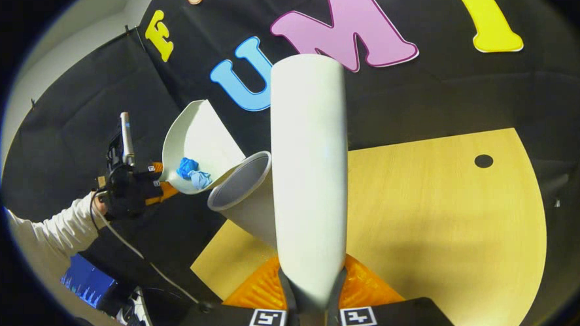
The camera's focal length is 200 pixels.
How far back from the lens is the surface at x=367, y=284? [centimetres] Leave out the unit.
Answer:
8.0
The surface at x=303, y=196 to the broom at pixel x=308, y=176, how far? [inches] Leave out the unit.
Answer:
0.4
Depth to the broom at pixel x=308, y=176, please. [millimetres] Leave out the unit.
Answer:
89
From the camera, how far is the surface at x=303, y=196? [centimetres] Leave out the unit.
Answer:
8.9
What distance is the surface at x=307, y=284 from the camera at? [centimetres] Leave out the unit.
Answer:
9.0
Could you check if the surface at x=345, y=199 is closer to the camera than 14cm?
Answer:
Yes
